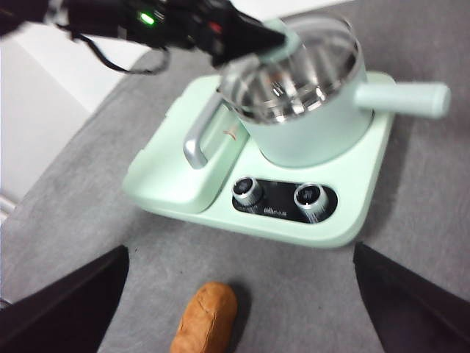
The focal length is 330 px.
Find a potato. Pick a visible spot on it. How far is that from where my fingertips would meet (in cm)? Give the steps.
Where the fingertips would meet: at (243, 255), depth ≈ 12.3 cm
Potato: at (204, 329), depth ≈ 34.5 cm
Ahead = object depth - fingertip depth = 34.5 - 12.3 = 22.2 cm
Right of the fingertips ≈ -3.9 cm
Down from the fingertips ≈ 13.0 cm
Straight-line distance = √(ahead² + right² + down²) = √(22.2² + (-3.9)² + 13.0²) = 26.0 cm
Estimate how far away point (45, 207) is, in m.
0.748
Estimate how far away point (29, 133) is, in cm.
136.0
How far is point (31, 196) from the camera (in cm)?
81.3
